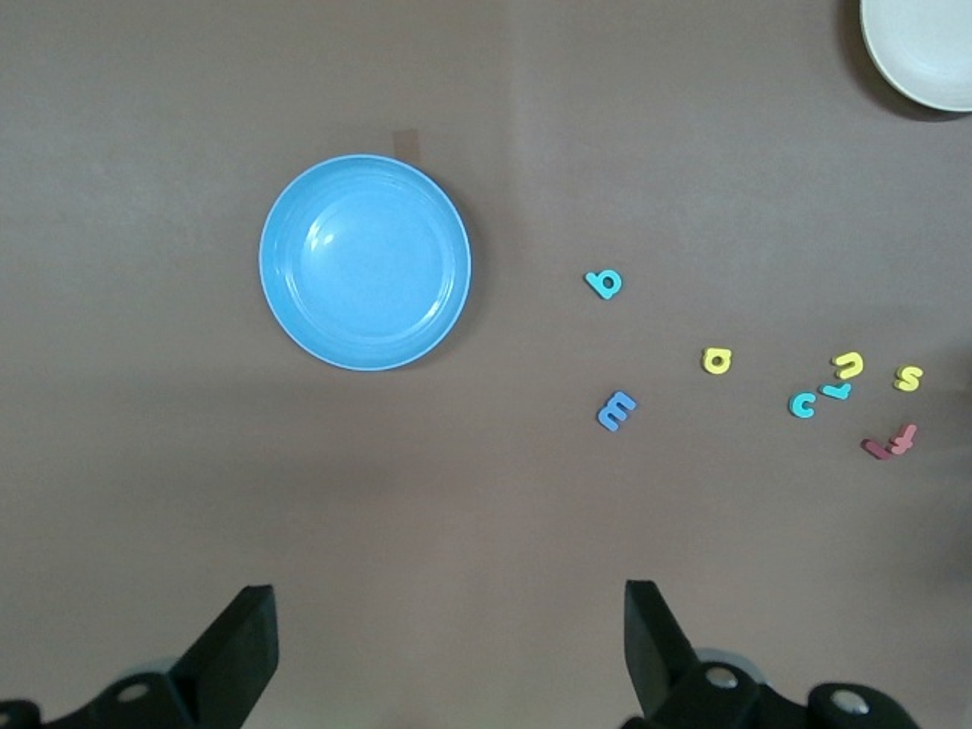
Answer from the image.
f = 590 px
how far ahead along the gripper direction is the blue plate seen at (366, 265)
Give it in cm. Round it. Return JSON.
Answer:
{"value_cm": 41}
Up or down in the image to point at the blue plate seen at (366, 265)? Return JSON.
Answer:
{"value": "up"}
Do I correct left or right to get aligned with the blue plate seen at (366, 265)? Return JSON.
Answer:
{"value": "left"}
